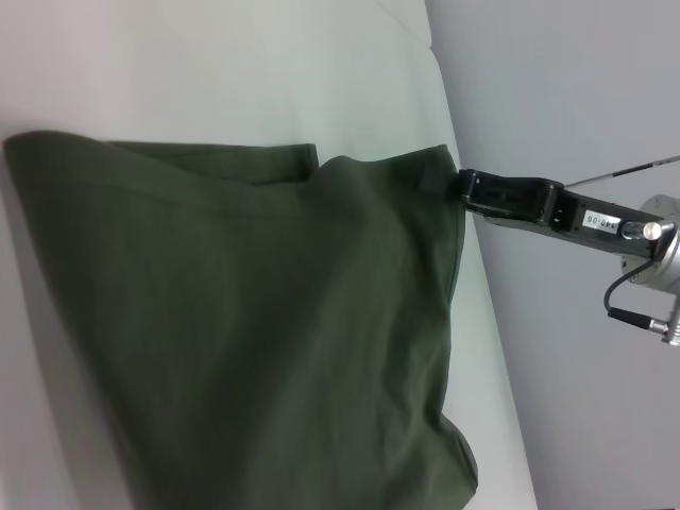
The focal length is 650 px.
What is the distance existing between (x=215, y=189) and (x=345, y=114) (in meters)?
0.208

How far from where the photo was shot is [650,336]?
0.713 m

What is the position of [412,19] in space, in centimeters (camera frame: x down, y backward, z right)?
(-26.7, -72.8, 9.0)

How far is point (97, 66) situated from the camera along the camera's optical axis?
0.265 metres

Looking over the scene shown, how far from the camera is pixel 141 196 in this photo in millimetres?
260

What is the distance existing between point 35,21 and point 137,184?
0.069 meters

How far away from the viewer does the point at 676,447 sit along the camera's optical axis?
2.320 ft

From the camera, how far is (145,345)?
0.236 m

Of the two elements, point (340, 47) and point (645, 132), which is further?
point (645, 132)

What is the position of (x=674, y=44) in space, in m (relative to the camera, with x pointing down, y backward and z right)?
(-0.226, -0.687, 0.359)

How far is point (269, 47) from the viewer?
402mm

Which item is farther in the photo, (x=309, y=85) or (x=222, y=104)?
(x=309, y=85)

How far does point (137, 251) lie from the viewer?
0.246 m

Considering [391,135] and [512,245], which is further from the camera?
[512,245]

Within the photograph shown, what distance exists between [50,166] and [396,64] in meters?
0.466

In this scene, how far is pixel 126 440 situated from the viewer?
0.230 meters

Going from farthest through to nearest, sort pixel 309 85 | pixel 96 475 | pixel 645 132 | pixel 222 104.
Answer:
pixel 645 132 → pixel 309 85 → pixel 222 104 → pixel 96 475

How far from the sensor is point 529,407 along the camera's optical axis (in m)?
0.776

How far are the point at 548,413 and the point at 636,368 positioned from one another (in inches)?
4.41

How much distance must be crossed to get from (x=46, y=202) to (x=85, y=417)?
0.244ft

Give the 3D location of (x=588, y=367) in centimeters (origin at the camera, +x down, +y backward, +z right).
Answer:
(12.4, -74.5, 29.2)

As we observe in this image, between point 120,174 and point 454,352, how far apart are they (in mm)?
413

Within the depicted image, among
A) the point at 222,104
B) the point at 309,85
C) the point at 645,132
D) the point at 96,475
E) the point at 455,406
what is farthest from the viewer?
the point at 645,132
